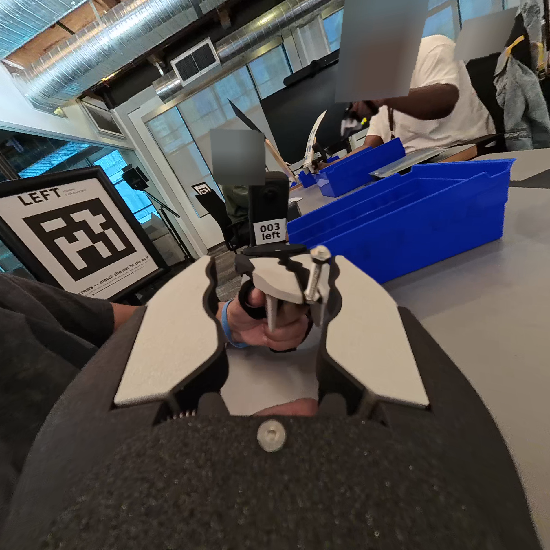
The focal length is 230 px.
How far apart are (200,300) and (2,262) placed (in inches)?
205.40

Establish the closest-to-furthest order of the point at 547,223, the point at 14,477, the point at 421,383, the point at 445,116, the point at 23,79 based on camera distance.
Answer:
1. the point at 421,383
2. the point at 14,477
3. the point at 547,223
4. the point at 445,116
5. the point at 23,79

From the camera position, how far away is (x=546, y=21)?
759 millimetres

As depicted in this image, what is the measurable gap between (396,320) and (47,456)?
10.0 cm

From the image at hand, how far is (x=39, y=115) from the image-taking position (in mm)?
2699

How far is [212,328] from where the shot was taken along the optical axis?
8.0cm

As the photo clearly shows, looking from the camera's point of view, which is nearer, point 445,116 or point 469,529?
point 469,529

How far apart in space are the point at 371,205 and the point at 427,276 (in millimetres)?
221

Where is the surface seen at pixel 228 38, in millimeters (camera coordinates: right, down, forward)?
(-699, -3547, 3485)

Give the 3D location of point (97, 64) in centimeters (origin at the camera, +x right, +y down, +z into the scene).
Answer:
(-196.8, -233.9, 258.2)

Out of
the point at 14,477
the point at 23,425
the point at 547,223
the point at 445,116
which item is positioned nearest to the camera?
the point at 14,477

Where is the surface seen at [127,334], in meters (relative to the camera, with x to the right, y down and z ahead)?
(-0.049, 0.020, 0.077)

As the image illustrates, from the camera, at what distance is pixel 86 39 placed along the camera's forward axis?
2424mm

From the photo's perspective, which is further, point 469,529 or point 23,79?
point 23,79

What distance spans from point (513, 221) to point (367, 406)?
44.5cm

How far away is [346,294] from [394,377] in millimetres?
37

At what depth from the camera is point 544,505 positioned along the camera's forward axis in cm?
12.4

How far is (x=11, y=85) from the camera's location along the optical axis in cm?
247.1

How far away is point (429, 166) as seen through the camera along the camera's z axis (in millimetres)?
418

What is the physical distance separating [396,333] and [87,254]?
658 mm

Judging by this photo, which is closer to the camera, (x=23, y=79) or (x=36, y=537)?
(x=36, y=537)

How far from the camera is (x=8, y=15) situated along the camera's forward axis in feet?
6.00

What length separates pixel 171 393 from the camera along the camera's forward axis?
61mm
